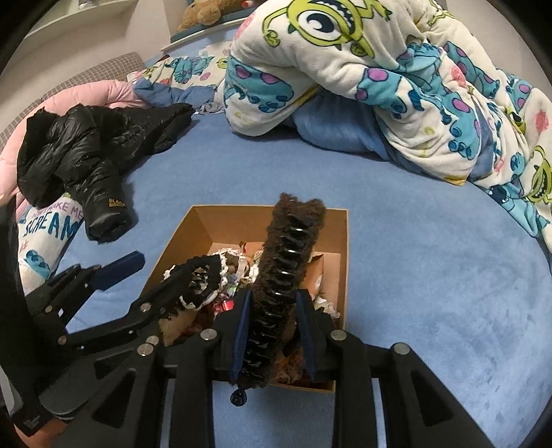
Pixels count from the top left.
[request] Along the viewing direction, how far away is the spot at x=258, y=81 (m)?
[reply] 0.351 metres
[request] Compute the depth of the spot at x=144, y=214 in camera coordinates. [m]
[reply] 0.407 metres
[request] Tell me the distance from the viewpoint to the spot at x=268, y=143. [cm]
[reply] 52.5 centimetres
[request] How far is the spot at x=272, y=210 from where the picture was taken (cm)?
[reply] 24.1 centimetres
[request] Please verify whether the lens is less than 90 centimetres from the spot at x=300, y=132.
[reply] Yes
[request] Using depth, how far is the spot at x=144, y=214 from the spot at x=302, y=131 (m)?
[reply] 0.414 metres
